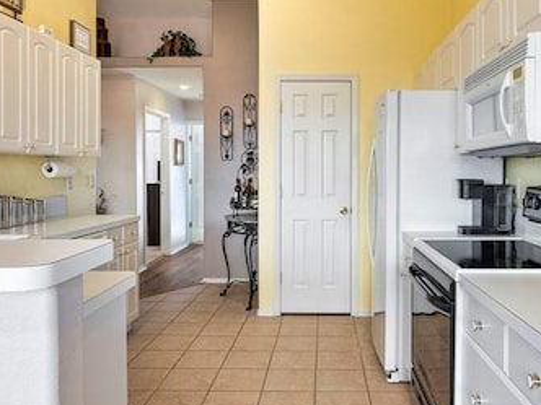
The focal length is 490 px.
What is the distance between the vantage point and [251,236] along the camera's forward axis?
5.15 meters

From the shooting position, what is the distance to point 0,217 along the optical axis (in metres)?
3.25

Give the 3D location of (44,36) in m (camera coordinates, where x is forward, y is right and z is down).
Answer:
(3.41, -1.49, -1.12)

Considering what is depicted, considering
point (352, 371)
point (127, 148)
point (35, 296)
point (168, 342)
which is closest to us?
point (35, 296)

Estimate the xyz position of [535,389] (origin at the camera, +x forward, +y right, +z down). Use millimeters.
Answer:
(1100, 616, 434)

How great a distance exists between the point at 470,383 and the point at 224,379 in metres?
1.77

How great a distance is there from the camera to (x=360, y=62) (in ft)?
13.4

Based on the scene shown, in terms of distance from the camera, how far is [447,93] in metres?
2.79

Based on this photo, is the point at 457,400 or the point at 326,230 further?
the point at 326,230

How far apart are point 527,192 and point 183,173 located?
6.72 m

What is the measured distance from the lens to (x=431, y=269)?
6.82 ft

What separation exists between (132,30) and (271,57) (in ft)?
9.48

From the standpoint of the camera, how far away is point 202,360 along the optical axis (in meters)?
3.37

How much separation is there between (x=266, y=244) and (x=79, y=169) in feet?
5.55

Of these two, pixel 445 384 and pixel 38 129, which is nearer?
pixel 445 384

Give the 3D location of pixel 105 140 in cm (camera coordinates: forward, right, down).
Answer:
(632, -202, -79)

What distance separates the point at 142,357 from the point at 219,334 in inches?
24.7

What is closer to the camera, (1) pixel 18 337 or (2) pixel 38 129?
(1) pixel 18 337

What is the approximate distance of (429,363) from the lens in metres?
2.10

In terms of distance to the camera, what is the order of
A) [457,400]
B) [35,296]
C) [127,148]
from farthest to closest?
[127,148] > [457,400] > [35,296]

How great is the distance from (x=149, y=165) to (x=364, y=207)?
4.20m

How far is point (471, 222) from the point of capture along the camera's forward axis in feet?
9.21

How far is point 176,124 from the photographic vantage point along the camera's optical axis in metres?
8.19
